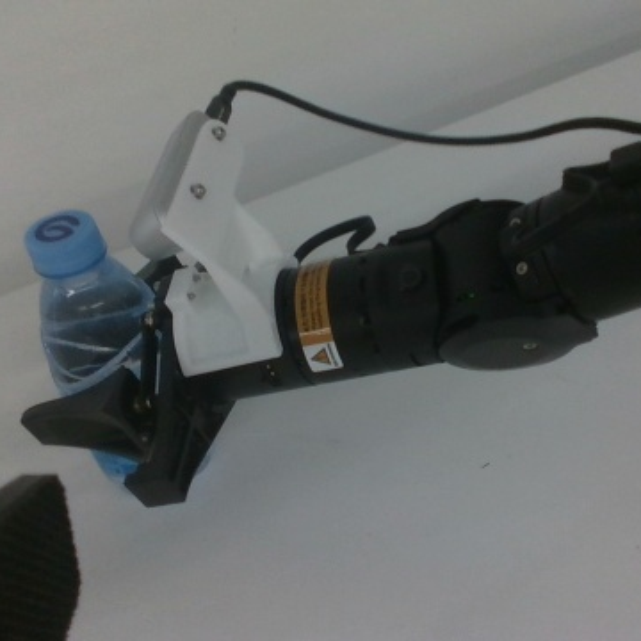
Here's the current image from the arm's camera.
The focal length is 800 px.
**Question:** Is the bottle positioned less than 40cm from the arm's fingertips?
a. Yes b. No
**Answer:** a.

